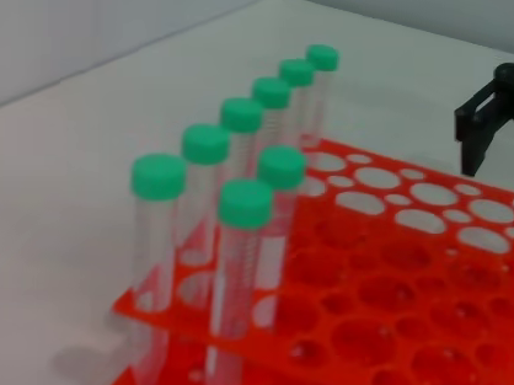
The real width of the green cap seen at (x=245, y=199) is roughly 2.0 cm.
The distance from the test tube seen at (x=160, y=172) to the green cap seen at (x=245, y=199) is 3.7 cm.
